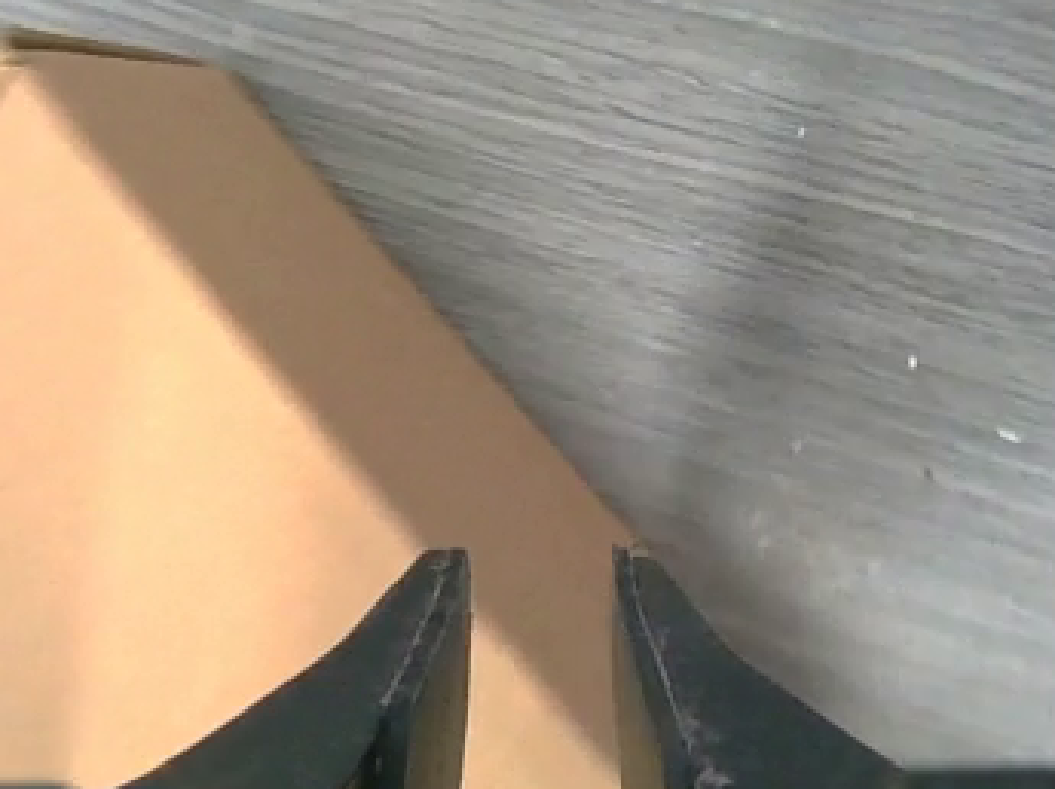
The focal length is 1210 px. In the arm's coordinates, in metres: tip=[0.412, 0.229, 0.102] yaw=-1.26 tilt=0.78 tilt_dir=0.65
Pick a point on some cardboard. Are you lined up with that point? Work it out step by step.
Cardboard: at (111, 420)
Going straight down, the gripper lands at: (683, 453)
Offset right in the image: about -0.085 m
Offset up in the image: about 0.011 m
Image right, in the arm's axes = (cos(yaw), sin(yaw)) = (cos(-1.26), sin(-1.26)) = (0.306, -0.952)
Image up, in the arm's axes = (-sin(yaw), cos(yaw)) = (0.952, 0.306)
Move = offset right * image right + offset up * image up = -0.085 * (0.306, -0.952) + 0.011 * (0.952, 0.306) = (-0.016, 0.084) m
Goal = tip + move = (0.412, 0.229) + (-0.016, 0.084) = (0.396, 0.313) m
Length of the move = sqrt((-0.016)^2 + 0.084^2) = 0.086 m
Lined up (within 0.02 m)? 0.086 >= 0.02, so no
